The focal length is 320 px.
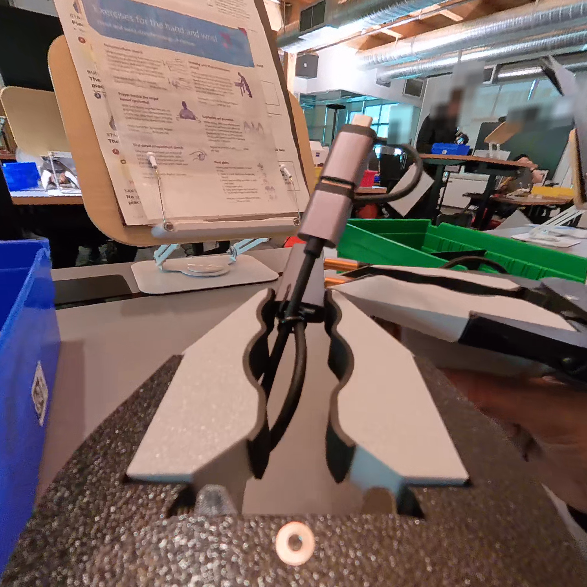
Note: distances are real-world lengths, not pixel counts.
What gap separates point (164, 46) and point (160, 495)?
0.534 m

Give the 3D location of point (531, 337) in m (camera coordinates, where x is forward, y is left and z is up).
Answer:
(0.119, -0.092, -0.018)

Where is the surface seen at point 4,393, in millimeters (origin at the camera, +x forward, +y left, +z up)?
(146, 135, -48)

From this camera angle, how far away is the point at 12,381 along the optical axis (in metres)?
0.160

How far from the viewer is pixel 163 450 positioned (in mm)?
65

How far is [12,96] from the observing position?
1.249 meters

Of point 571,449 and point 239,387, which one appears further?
point 571,449

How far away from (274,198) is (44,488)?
42.2 centimetres

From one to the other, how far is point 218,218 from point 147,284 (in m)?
0.160

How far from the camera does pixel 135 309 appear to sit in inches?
16.37

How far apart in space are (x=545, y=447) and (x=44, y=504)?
196mm

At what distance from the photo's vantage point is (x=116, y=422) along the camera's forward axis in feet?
0.236

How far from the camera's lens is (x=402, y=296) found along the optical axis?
0.471 feet

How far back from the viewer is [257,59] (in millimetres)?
523

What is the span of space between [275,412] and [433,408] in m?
0.200

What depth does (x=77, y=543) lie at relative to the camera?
4.9cm

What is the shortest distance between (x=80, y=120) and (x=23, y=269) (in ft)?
0.591

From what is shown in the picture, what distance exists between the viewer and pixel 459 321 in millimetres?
130

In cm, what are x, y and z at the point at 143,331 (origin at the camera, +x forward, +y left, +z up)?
(36.5, 17.2, -4.8)
